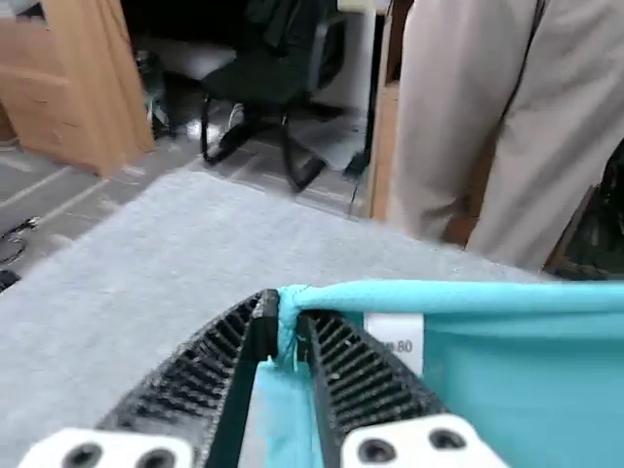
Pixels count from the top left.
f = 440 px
The point at (27,148) closer than the point at (60,39)?
Answer: No
How far away does the point at (40,58) sit from the point where this was shot?
Answer: Its depth is about 5.4 feet.
Can you tell if the point at (206,143) is closer to the camera than the point at (320,112)?
Answer: Yes
what is distance of the point at (194,147) to the camera
Answer: About 6.8 feet.
distance camera the point at (189,248)
Answer: The point at (189,248) sits about 1.6 feet away.
